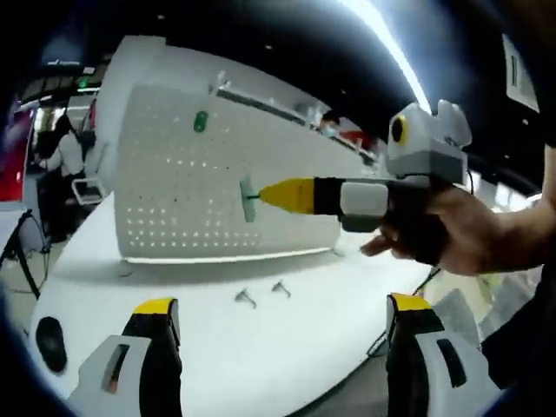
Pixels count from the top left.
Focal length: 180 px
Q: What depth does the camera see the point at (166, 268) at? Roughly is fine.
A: Approximately 0.35 meters
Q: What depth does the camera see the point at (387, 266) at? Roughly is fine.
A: Approximately 0.64 meters
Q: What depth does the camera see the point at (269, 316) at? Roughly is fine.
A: Approximately 0.31 meters
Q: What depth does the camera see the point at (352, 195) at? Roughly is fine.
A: Approximately 0.11 meters
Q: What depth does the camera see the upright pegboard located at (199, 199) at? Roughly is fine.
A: Approximately 0.37 meters
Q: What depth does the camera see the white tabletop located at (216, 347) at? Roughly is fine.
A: Approximately 0.21 meters
